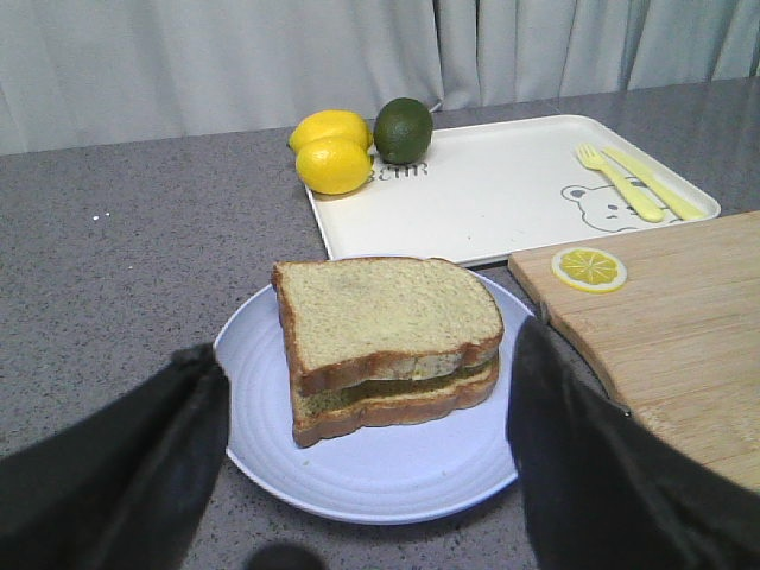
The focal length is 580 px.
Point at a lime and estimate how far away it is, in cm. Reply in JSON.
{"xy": [405, 121], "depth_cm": 62.7}
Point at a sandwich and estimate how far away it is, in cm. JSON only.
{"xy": [392, 339], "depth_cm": 34.5}
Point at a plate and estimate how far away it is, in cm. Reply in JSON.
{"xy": [397, 474], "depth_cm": 33.6}
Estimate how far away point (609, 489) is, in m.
0.079
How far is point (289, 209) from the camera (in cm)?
59.2
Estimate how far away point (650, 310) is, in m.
0.430
